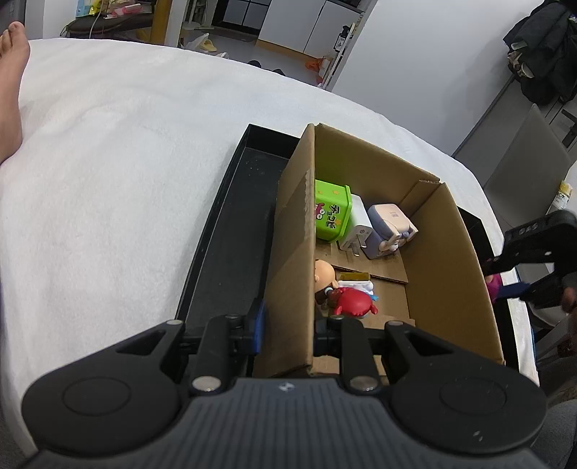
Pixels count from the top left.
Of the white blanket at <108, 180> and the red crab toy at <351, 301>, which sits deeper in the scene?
the white blanket
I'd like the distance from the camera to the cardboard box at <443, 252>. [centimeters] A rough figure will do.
22 centimeters
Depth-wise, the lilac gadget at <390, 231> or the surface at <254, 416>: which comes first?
the surface at <254, 416>
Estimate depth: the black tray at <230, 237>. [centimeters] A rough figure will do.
24 centimeters
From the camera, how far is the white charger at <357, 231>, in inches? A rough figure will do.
9 inches
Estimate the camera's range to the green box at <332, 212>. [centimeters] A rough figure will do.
23 centimeters
